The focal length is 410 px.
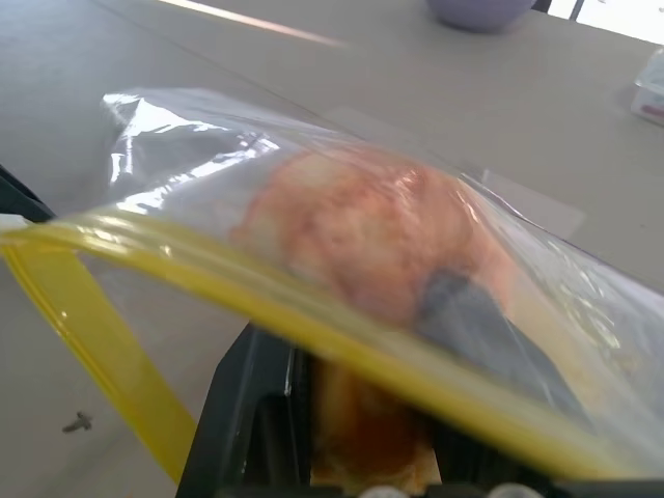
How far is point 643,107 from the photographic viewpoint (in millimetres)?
317

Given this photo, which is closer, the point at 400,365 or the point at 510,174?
the point at 400,365

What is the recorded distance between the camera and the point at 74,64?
31.3 centimetres

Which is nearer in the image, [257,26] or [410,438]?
[410,438]

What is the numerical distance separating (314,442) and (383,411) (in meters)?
0.013

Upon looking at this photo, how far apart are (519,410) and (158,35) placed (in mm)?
415

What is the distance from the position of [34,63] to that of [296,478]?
14.73 inches

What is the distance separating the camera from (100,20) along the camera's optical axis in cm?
38.5

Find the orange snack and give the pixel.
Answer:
(363,232)

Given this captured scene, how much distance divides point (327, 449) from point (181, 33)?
0.404 metres

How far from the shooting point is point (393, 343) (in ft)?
0.234

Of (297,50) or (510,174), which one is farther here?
(297,50)

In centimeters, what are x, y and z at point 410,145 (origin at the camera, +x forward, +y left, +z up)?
(26.2, -5.4, 6.6)

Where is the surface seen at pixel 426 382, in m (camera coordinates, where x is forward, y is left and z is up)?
(0.068, -0.017, -0.022)

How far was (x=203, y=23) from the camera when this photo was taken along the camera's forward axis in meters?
0.395

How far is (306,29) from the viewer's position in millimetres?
397

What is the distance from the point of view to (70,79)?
294mm

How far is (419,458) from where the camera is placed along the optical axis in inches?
2.88
